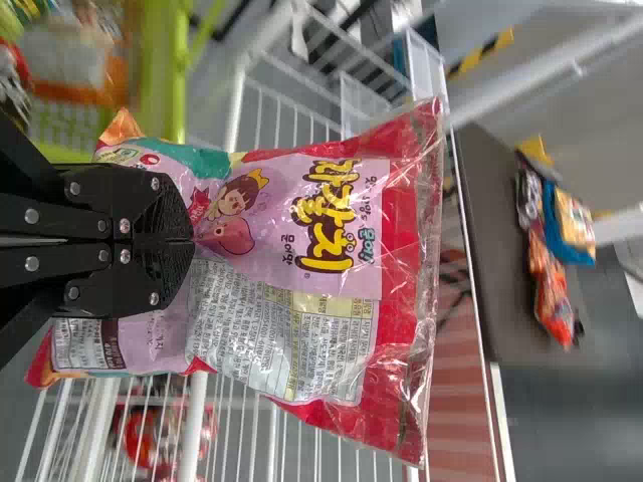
From the camera, how far is the point at (x=189, y=295)?
Options: 28 centimeters | 18 centimeters
18 centimeters

Let me know the depth of the point at (x=431, y=194).
Options: 69 centimeters | 37 centimeters | 20 centimeters | 128 centimeters
20 centimeters

Report the depth value at the point at (x=234, y=282).
Options: 27 centimeters | 18 centimeters
18 centimeters

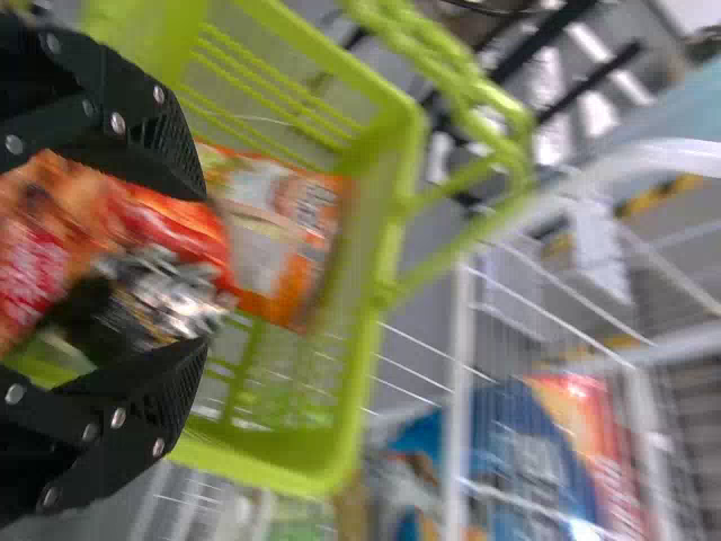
From the camera, how far is the point at (x=471, y=445)?
Options: 118 centimeters | 41 centimeters | 69 centimeters
41 centimeters

Let me know the depth of the point at (x=179, y=362).
Options: 24 centimeters | 15 centimeters
15 centimeters

Report the depth value at the point at (x=61, y=100).
Options: 19 centimeters | 10 centimeters
10 centimeters

